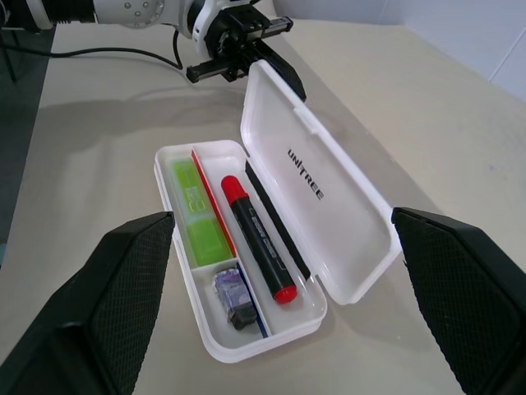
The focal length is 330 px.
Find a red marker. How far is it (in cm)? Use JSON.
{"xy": [278, 280], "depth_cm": 23.5}
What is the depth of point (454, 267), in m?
0.072
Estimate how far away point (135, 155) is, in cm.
32.2
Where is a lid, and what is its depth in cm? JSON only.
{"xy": [334, 216], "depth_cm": 23.6}
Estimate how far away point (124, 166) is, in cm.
30.9
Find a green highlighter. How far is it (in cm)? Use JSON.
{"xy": [209, 244], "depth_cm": 25.6}
